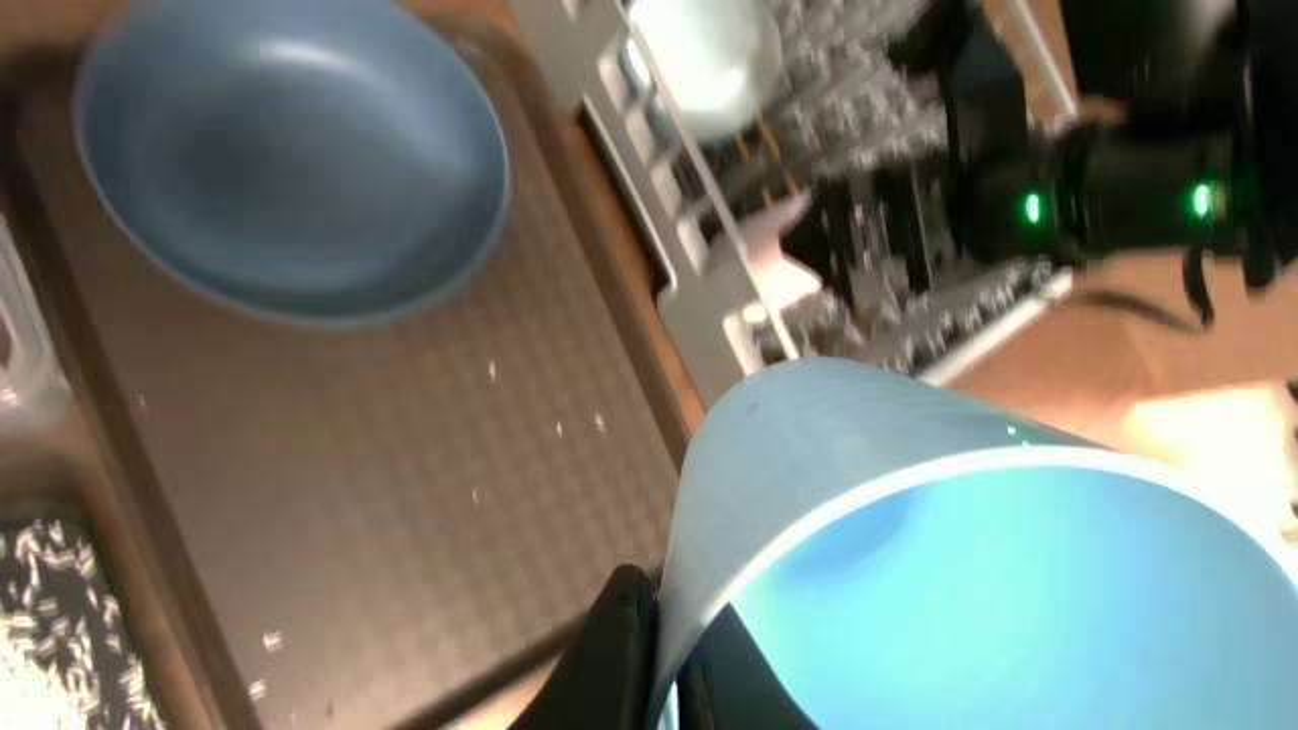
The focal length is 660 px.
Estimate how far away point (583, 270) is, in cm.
46.0
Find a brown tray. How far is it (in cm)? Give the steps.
Location: (402, 477)
Edges: (109, 442), (600, 238)
Span in pixels = sqrt((600 - 109)**2 + (442 - 238)**2) = 532 px
True span ~ 29.8 cm
Distance from the camera = focal length * true span / span in pixels = 660 * 29.8 / 532 = 37.0 cm
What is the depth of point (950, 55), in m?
0.29
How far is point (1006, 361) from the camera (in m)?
0.68
